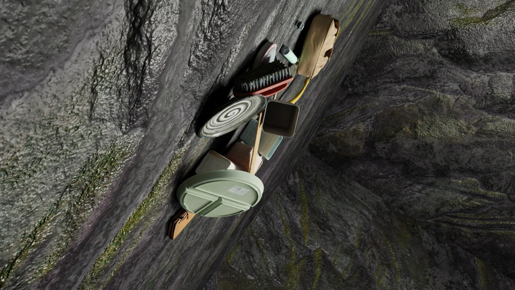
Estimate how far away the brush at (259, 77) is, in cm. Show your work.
Edge pixels: (232, 91), (291, 71)
True size across the line of sight ≈ 14.8 cm
Size in the image = √((291 - 232)² + (91 - 71)²) = 62 px
Focal length ≈ 370 px
Distance from the camera = focal length × true size / size in the image = 370 × 14.8 / 62 = 88.3 cm
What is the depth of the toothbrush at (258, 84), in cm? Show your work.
Edge pixels: (235, 83), (292, 80)
True size across the line of sight ≈ 14.0 cm
Size in the image = √((292 - 235)² + (83 - 80)²) = 57 px
Distance from the camera = focal length × true size / size in the image = 370 × 14.0 / 57 = 90.9 cm
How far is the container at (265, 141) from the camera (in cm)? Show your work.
Edge pixels: (244, 128), (276, 149)
True size across the line of sight ≈ 12.4 cm
Size in the image = √((276 - 244)² + (149 - 128)²) = 38 px
Distance from the camera = focal length × true size / size in the image = 370 × 12.4 / 38 = 120.7 cm
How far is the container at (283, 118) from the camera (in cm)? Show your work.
Edge pixels: (284, 101), (276, 135)
True size across the line of sight ≈ 9.6 cm
Size in the image = √((284 - 276)² + (135 - 101)²) = 35 px
Distance from the camera = focal length × true size / size in the image = 370 × 9.6 / 35 = 101.5 cm
